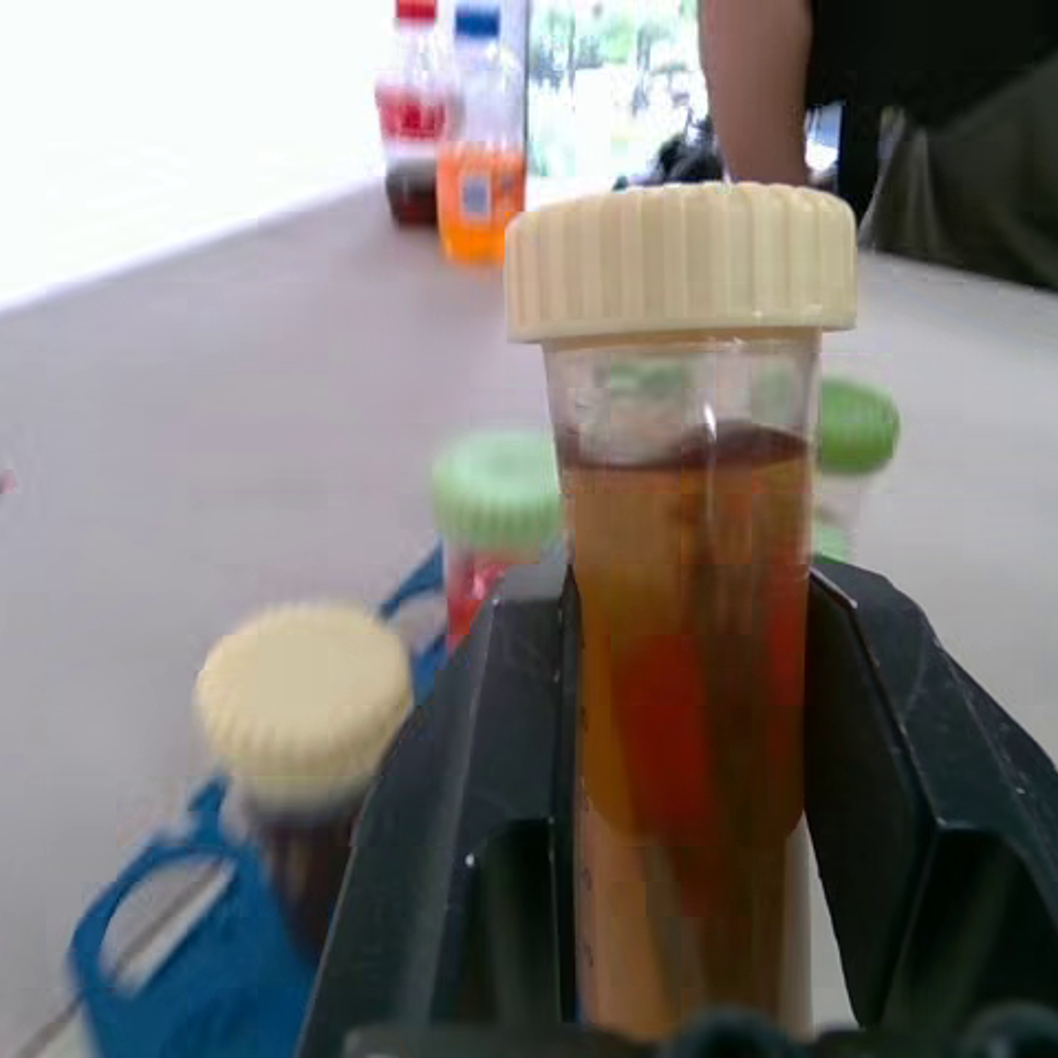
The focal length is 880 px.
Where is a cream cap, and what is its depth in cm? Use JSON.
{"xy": [677, 258], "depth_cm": 7.1}
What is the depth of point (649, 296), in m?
0.07
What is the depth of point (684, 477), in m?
0.08
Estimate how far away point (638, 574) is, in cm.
7.9
